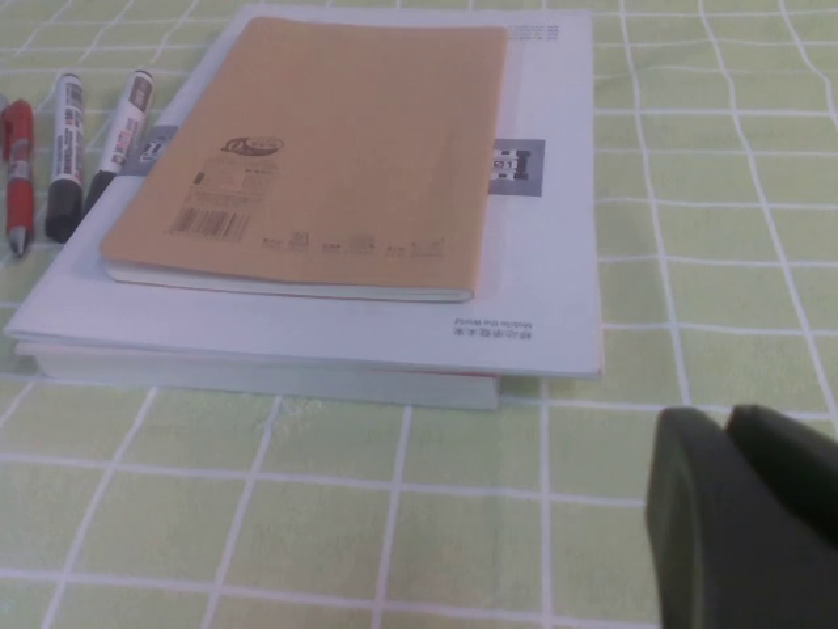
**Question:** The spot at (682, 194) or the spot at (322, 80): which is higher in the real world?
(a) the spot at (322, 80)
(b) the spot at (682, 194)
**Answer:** a

